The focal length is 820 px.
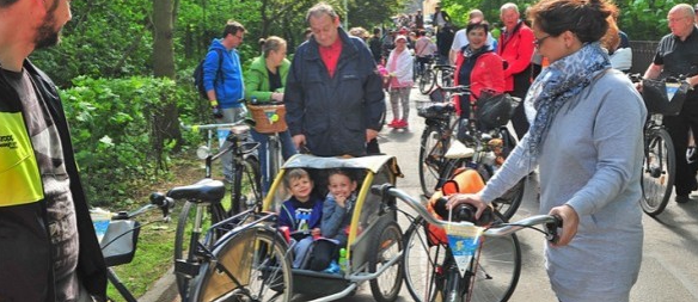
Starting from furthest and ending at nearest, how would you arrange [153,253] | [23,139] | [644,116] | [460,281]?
1. [153,253]
2. [460,281]
3. [644,116]
4. [23,139]

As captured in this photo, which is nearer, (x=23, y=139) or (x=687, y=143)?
(x=23, y=139)

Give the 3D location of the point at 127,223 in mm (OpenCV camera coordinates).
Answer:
(-975, 321, 3601)

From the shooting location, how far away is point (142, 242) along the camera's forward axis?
722cm

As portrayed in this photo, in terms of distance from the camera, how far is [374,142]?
7543 millimetres

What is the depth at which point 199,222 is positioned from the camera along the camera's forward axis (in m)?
4.27

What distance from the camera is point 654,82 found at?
7.69m

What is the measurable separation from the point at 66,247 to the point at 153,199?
5.00 ft

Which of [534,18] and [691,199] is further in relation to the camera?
[691,199]

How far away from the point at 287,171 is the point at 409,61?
401 inches

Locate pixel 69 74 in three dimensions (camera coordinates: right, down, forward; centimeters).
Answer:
(-469, -129, 1370)

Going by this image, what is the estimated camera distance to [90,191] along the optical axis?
8148 mm

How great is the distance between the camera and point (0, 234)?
216cm

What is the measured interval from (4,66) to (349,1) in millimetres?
27339

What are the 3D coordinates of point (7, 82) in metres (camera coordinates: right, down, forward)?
(-0.93, -0.19, 2.22)

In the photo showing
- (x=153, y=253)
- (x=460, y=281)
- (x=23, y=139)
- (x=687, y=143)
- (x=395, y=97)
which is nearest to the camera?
(x=23, y=139)

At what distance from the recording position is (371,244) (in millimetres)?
5540

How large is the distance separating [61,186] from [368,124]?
456cm

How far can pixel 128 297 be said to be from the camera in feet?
13.4

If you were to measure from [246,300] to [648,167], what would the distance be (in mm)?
5273

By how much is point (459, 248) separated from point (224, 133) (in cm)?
423

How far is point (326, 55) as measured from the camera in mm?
6816

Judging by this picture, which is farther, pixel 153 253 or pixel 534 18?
pixel 153 253
